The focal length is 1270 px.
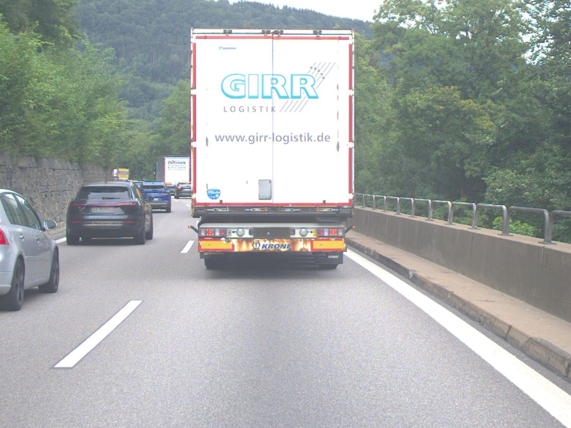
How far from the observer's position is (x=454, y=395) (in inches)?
365

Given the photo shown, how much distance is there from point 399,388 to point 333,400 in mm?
703

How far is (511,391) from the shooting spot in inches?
372

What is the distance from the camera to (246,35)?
62.8 ft

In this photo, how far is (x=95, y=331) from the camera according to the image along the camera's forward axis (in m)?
13.1

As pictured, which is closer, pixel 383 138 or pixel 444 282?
pixel 444 282

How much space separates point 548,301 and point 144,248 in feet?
56.2

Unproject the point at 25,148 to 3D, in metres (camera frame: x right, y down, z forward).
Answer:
(-7.47, -1.85, 36.52)

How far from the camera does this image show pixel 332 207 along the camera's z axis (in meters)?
19.2

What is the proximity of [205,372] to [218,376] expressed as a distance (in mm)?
405

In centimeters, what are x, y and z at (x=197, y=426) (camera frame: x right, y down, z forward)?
(-56, 134, 805)

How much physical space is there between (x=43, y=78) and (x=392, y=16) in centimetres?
2689

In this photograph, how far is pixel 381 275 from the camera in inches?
840

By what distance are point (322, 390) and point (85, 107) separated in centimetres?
4104

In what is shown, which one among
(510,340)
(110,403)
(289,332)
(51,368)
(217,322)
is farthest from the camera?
(217,322)

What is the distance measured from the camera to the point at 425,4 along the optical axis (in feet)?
190

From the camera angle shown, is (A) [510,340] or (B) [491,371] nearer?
(B) [491,371]

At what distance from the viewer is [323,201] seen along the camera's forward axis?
1923cm

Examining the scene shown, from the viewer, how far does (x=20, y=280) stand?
14539 millimetres

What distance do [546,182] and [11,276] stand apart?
79.8 feet

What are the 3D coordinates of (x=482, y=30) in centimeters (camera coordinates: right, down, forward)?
(845, -780, 5421)

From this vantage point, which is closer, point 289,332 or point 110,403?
point 110,403

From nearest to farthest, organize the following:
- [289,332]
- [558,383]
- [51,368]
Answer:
[558,383] < [51,368] < [289,332]
